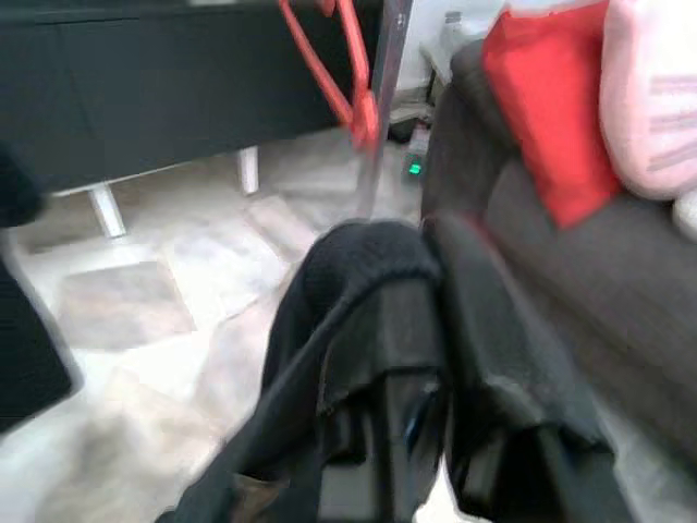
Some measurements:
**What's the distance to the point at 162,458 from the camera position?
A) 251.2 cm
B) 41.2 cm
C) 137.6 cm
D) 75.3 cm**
D) 75.3 cm

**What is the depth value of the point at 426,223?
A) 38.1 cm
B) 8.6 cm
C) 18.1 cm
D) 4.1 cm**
B) 8.6 cm

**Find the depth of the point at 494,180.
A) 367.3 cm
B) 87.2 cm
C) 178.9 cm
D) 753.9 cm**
B) 87.2 cm

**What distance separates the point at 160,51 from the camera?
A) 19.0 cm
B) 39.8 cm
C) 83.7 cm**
C) 83.7 cm

